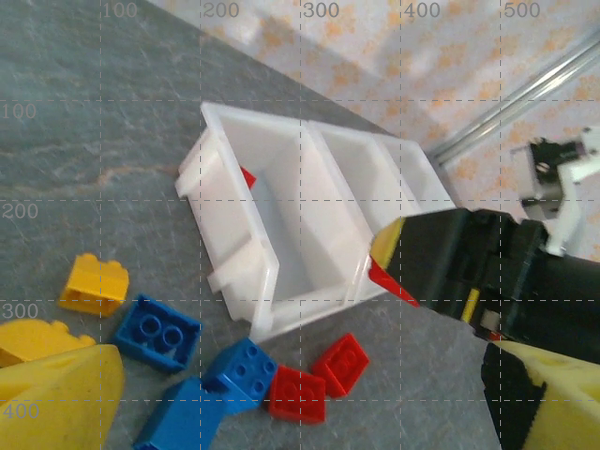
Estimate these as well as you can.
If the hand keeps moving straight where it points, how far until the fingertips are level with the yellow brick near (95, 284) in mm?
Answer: Roughly 107 mm ahead of the tips.
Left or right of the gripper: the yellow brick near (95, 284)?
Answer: I'm going with left.
